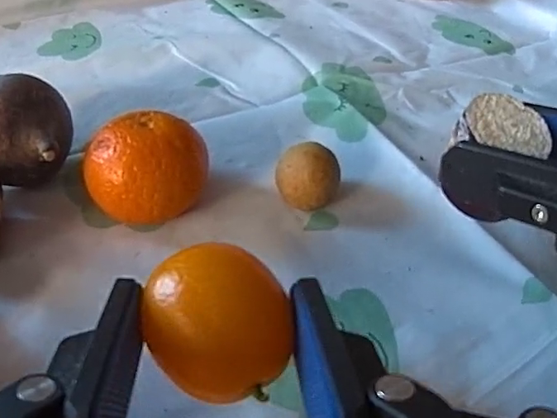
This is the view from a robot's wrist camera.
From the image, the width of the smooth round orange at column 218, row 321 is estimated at 1.3 in.
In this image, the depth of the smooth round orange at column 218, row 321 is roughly 4.1 in.
